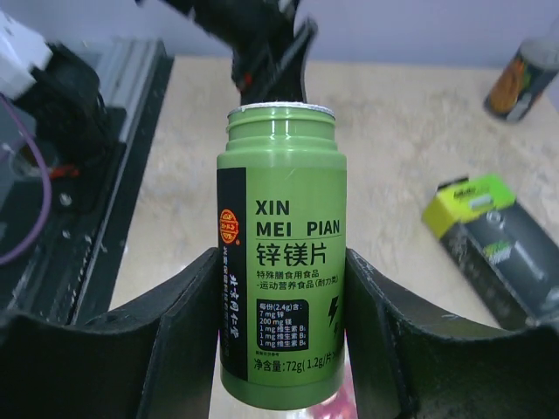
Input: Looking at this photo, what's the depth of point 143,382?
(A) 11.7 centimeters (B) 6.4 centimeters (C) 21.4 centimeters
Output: (B)
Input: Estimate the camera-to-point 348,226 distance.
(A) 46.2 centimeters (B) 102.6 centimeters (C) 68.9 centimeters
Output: (A)
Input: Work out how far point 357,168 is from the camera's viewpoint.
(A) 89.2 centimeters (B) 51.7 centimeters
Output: (B)
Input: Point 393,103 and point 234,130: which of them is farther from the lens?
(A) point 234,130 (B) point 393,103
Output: (B)
